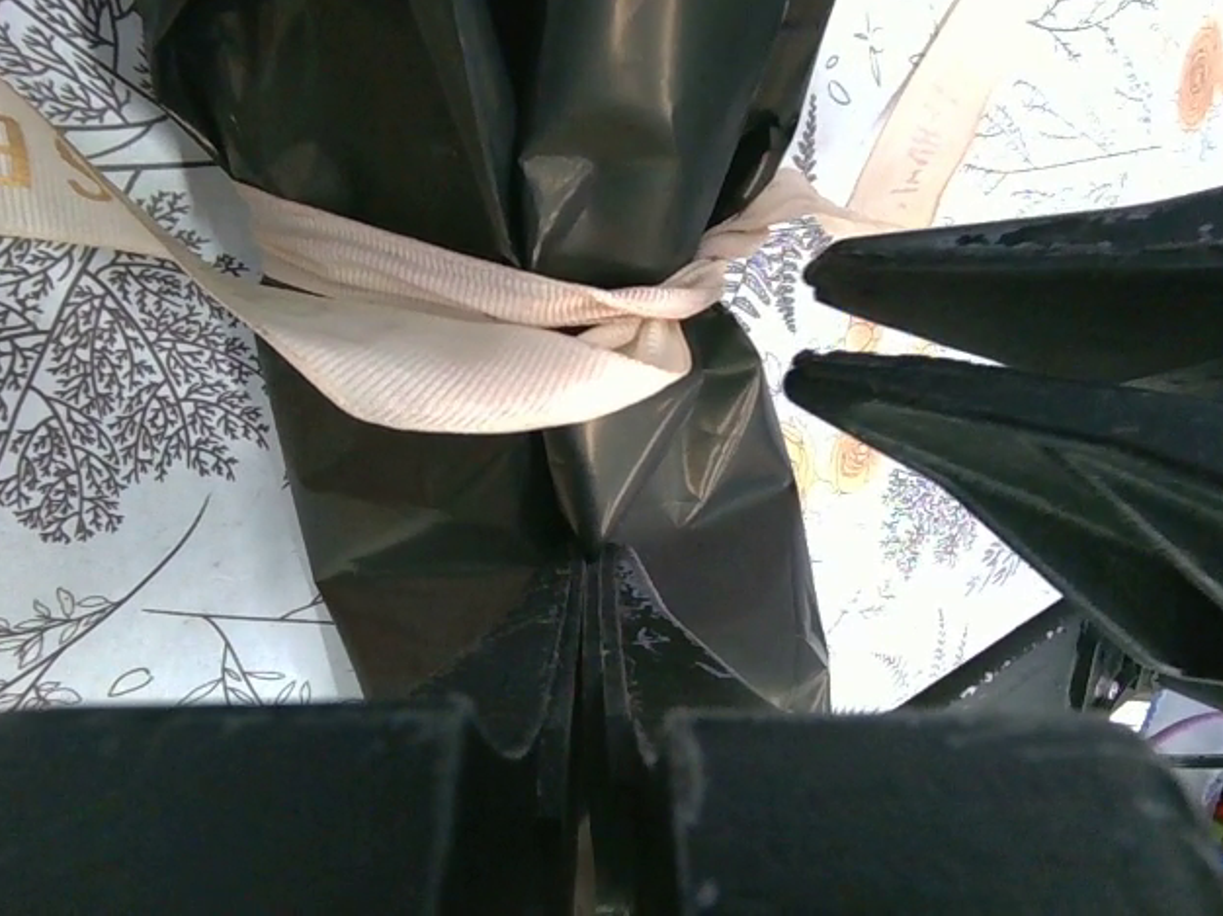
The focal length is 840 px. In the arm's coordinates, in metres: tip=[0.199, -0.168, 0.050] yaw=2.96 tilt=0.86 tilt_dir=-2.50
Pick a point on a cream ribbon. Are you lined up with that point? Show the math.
Cream ribbon: pixel (417, 329)
Spot straight below the gripper: (475, 498)
Offset right in the image: about -0.039 m
Offset up in the image: about 0.046 m
Image right, in the arm's axes = (cos(yaw), sin(yaw)) = (cos(2.96), sin(2.96)) = (-0.984, 0.181)
Image up, in the arm's axes = (-sin(yaw), cos(yaw)) = (-0.181, -0.984)
Move = offset right * image right + offset up * image up = -0.039 * (-0.984, 0.181) + 0.046 * (-0.181, -0.984) = (0.030, -0.052) m
Target = tip + move = (0.199, -0.168) + (0.030, -0.052) = (0.229, -0.220) m
Length of the move = sqrt(0.030^2 + (-0.052)^2) = 0.060 m
Lined up (within 0.02 m)? 0.060 >= 0.02, so no
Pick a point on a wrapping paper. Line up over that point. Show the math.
Wrapping paper: pixel (42, 553)
Spot straight below the gripper: (475, 498)
Offset right in the image: about -0.079 m
Offset up in the image: about 0.007 m (measured in the arm's xy plane; from this camera angle, the point appears below the landing spot)
Image right, in the arm's axes = (cos(yaw), sin(yaw)) = (cos(2.96), sin(2.96)) = (-0.984, 0.181)
Image up, in the arm's axes = (-sin(yaw), cos(yaw)) = (-0.181, -0.984)
Move = offset right * image right + offset up * image up = -0.079 * (-0.984, 0.181) + 0.007 * (-0.181, -0.984) = (0.076, -0.021) m
Target = tip + move = (0.199, -0.168) + (0.076, -0.021) = (0.275, -0.189) m
Length of the move = sqrt(0.076^2 + (-0.021)^2) = 0.079 m
Lined up before moving (within 0.02 m)? 0.079 >= 0.02, so no
